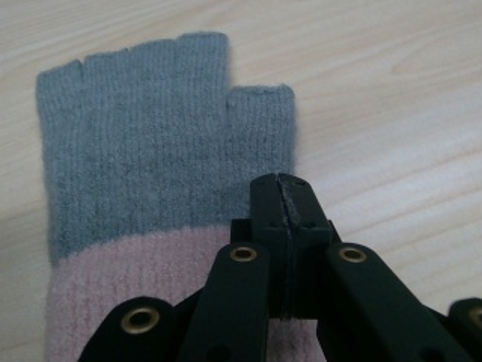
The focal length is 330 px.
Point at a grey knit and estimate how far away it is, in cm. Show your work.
Position in the image: (160, 141)
Edge pixels: (45, 164), (293, 110)
Span in the image = √((293 - 45)² + (164 - 110)²) = 254 px
Real span ≈ 10.9 cm
Depth = focal length · real span / span in the image = 330 · 10.9 / 254 = 14.2 cm
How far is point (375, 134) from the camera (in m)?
0.138
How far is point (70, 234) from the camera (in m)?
0.126
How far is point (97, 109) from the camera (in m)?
0.147
